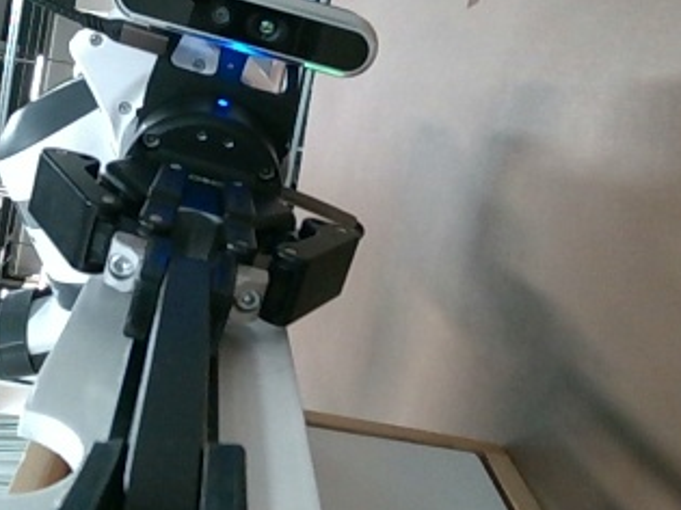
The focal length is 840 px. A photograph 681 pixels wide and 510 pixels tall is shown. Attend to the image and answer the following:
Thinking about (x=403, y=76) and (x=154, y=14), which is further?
(x=403, y=76)

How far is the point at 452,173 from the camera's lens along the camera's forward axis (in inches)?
21.37

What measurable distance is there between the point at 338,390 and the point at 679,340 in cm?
48.5

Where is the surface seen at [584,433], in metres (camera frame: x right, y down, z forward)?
(0.091, 0.067, 0.339)

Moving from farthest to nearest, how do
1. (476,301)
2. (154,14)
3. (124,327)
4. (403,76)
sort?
(403,76)
(476,301)
(154,14)
(124,327)

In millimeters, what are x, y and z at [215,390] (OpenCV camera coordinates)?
(-31, 32, 203)

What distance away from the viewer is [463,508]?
1.111 ft

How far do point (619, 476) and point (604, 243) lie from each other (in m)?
0.089

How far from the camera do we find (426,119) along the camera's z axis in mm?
625

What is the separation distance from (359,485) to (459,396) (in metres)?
0.150

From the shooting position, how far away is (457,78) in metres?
0.571

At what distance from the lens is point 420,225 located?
1.945 ft

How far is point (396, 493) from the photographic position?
33.6 centimetres

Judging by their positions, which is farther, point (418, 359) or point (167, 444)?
point (418, 359)

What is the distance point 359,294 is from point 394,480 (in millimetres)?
400

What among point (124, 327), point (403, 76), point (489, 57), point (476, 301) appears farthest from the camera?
point (403, 76)

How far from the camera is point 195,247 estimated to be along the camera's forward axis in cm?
23.8

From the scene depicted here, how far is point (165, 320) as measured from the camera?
19.3 cm

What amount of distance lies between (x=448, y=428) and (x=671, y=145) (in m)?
0.222

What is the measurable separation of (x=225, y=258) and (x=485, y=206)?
267 millimetres

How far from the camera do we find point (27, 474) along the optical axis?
187mm

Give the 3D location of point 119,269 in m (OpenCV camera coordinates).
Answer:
(-0.064, 0.004, 0.239)

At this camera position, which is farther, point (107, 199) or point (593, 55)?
point (593, 55)
